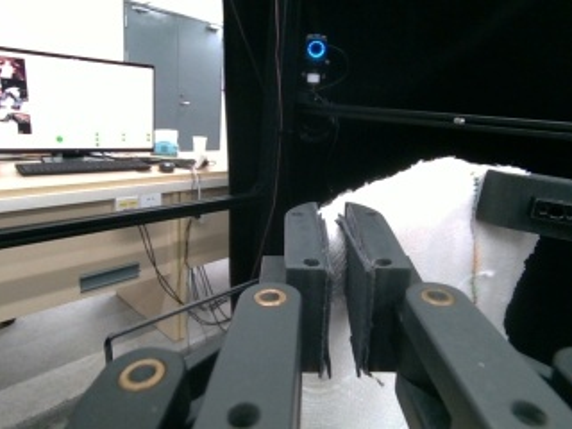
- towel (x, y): (440, 233)
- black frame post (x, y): (256, 134)
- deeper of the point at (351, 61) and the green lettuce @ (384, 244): Not in view
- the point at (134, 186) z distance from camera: 1.37 m
